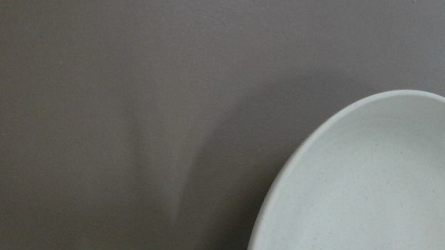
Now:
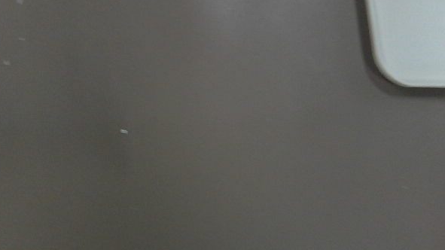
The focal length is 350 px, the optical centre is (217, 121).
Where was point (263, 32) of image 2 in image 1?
out of view
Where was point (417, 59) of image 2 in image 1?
out of view
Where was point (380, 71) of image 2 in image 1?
out of view
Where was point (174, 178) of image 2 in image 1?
out of view
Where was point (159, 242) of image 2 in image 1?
out of view
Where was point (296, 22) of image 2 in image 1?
out of view
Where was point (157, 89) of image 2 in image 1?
out of view
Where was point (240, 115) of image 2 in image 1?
out of view
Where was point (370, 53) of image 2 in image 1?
out of view
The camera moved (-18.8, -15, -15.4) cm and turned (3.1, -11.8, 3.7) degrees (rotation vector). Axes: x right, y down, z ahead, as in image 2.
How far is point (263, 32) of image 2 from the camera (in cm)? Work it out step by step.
In image 1: out of view, so can't triangulate
Depth ≈ 33.4 cm
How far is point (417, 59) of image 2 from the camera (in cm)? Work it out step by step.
In image 1: out of view, so can't triangulate
Depth ≈ 34.8 cm
